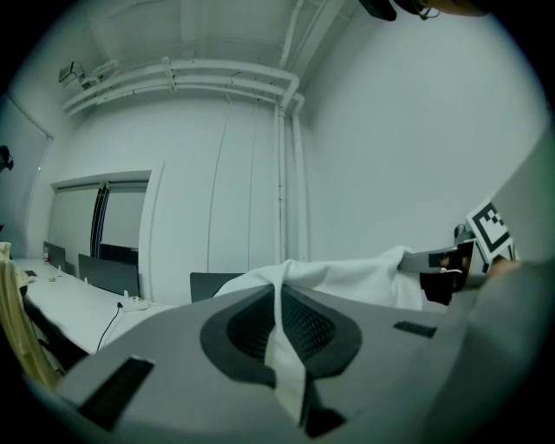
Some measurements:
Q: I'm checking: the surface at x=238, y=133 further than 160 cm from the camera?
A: no
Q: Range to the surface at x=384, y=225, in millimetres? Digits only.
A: 658
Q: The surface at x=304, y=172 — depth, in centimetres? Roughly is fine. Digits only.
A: 124
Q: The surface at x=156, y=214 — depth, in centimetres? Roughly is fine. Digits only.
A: 79
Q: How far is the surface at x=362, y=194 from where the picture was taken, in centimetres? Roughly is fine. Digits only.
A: 81
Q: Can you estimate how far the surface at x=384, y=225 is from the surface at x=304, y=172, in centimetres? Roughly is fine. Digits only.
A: 86
